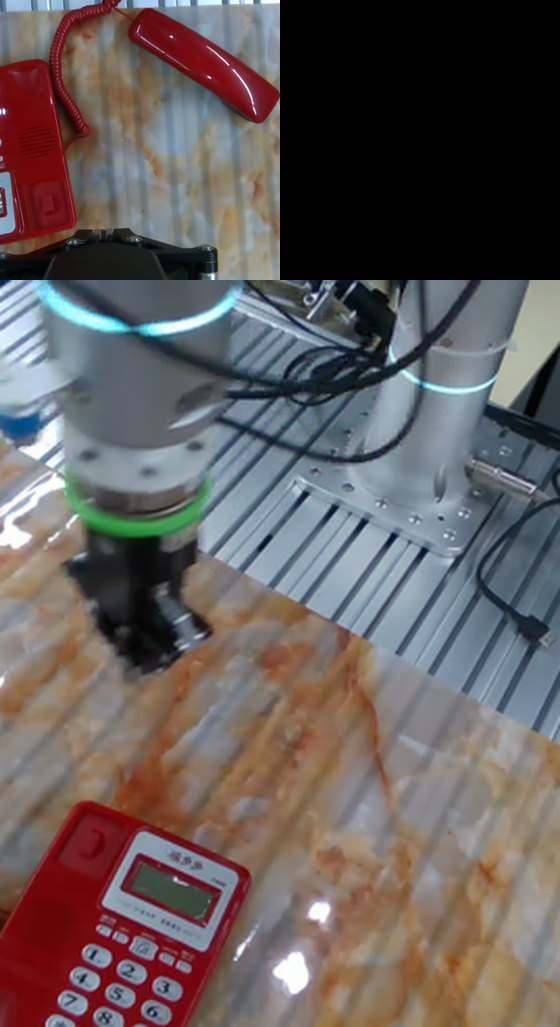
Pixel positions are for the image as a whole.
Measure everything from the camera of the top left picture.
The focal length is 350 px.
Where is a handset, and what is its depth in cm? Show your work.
Pixel: (204, 63)
Edges: (136, 17), (272, 109)
Apparent span = √((272 − 136)² + (109 − 17)²) = 164 px
True span ≈ 19.3 cm
Distance = focal length × true span / apparent span = 350 × 19.3 / 164 = 41.2 cm
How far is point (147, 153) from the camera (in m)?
0.449
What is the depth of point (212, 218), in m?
0.450
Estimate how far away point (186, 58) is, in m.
0.404
